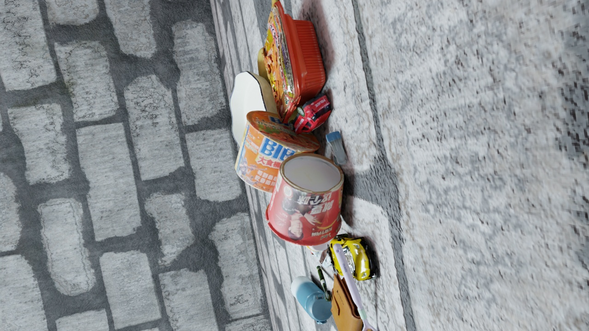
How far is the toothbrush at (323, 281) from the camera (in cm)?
92.7
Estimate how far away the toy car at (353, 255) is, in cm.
69.7
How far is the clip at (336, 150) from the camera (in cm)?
68.3
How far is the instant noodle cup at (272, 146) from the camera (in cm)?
81.4
